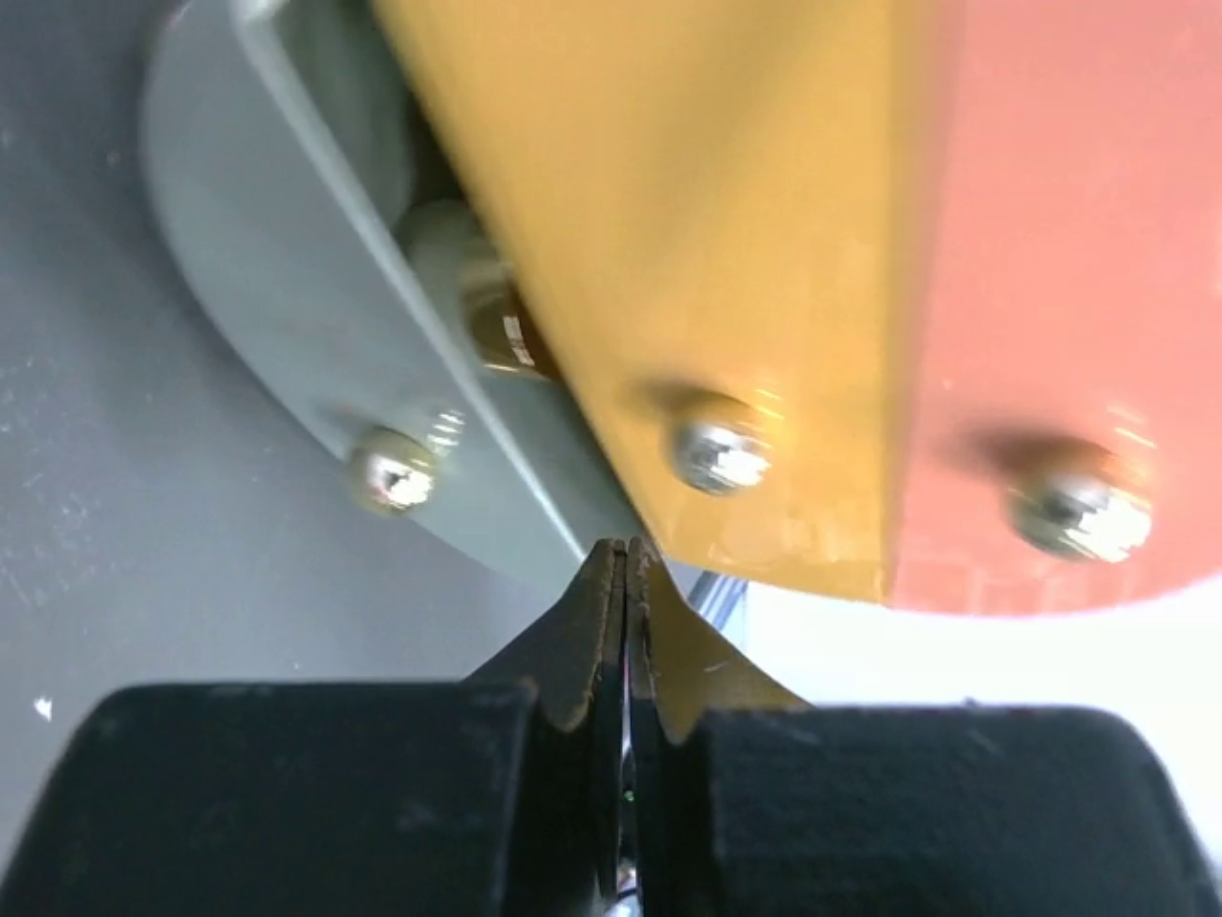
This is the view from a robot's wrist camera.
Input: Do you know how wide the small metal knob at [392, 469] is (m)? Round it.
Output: 0.02 m wide.
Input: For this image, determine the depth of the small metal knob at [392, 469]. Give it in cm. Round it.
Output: The camera is 18 cm from the small metal knob at [392, 469].
